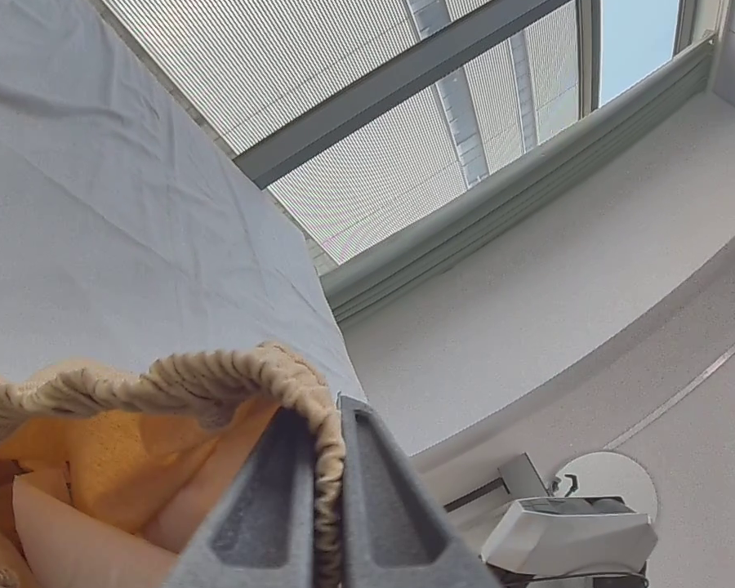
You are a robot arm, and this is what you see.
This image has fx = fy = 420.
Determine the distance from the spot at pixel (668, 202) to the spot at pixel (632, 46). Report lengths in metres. 0.86
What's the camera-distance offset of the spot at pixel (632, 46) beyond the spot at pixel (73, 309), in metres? 1.41
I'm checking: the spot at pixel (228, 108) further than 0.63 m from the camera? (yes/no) Yes
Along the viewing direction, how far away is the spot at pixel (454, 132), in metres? 1.70
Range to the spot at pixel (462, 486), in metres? 2.55
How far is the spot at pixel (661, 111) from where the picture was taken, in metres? 2.09
